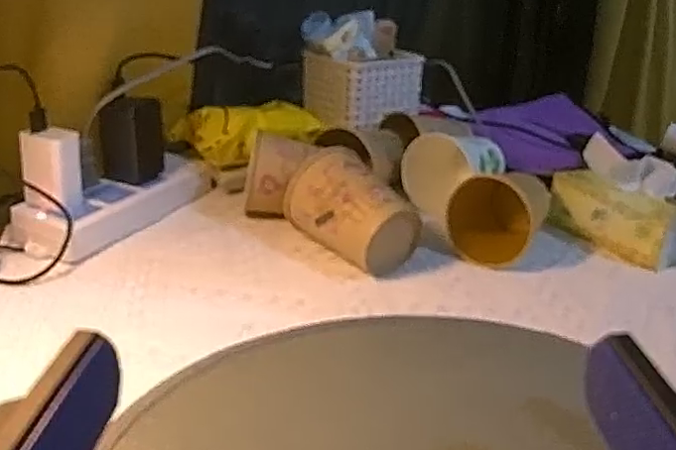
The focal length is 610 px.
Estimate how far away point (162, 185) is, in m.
0.49
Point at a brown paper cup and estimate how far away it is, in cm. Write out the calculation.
Location: (338, 202)
Edge pixels: (300, 167), (403, 262)
Span in pixels = sqrt((403 - 300)**2 + (262 - 167)**2) = 140 px
True span ~ 10.2 cm
Distance from the camera = focal length * true span / span in pixels = 610 * 10.2 / 140 = 44.4 cm
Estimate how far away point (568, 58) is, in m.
1.19
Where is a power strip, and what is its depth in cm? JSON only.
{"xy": [116, 207], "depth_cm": 44.2}
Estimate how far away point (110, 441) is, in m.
0.24
